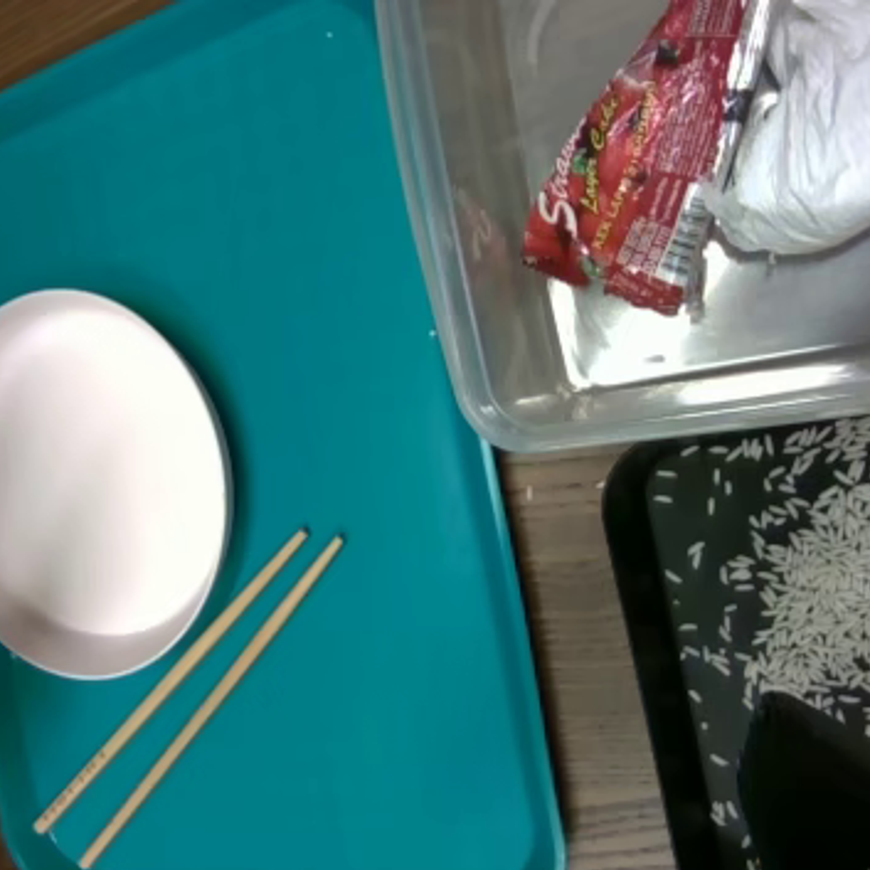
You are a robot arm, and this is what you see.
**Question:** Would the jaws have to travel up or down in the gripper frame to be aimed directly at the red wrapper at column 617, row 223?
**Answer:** up

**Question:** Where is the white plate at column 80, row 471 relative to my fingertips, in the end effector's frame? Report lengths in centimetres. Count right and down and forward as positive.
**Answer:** [-14.1, 11.1, 28.8]

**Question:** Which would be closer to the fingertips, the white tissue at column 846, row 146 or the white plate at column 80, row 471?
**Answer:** white tissue

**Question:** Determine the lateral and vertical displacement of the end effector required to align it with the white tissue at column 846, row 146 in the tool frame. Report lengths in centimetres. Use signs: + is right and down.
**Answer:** [13.9, -5.4]

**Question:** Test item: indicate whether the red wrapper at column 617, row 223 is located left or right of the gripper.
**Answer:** right

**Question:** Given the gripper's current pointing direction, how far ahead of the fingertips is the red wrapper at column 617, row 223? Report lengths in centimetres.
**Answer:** 20.6

